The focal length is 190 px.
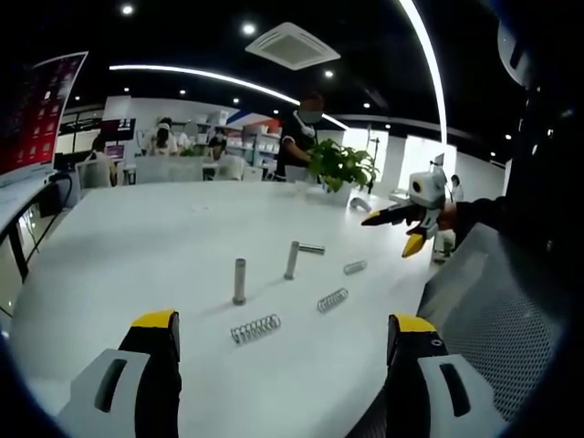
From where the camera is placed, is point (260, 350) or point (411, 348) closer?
point (411, 348)

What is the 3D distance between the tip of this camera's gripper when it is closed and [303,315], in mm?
112

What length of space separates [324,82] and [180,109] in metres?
3.343

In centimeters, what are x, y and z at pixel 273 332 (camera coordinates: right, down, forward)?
(-1.7, 11.2, 18.3)

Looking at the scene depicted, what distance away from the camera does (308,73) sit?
298.9cm

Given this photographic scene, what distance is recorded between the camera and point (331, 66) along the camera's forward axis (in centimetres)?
258.9

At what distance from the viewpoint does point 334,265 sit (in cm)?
35.1

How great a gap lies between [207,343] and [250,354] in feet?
0.141

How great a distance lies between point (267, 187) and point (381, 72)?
3262 millimetres

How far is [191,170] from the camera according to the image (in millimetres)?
1100

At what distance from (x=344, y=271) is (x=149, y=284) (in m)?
0.310

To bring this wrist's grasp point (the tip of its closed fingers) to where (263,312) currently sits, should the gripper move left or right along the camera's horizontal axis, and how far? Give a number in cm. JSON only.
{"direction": "left", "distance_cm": 3.4}

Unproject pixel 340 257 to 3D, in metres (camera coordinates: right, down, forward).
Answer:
(0.104, 0.063, 0.384)

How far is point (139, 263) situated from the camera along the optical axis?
235 millimetres

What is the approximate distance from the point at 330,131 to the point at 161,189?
18.357 ft

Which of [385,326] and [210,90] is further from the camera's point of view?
[210,90]

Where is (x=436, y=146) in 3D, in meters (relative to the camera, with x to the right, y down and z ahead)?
(3.546, -1.943, 3.382)

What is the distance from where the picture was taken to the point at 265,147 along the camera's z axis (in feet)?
14.212

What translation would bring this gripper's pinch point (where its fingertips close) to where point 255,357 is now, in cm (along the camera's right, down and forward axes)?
(-3.5, 6.2, 3.3)

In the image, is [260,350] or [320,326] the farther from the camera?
[320,326]

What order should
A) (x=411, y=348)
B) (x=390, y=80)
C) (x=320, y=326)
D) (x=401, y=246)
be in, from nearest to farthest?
(x=411, y=348), (x=320, y=326), (x=401, y=246), (x=390, y=80)

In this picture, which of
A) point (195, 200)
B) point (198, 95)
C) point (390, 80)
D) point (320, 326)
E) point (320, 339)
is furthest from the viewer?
point (198, 95)

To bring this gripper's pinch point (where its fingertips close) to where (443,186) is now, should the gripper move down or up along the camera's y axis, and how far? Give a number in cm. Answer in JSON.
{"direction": "up", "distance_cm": 13.5}

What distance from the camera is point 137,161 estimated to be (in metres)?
0.824

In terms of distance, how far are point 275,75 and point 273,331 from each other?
443.5 cm

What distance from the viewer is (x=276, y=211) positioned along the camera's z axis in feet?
2.154

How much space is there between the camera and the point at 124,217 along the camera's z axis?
0.379 metres
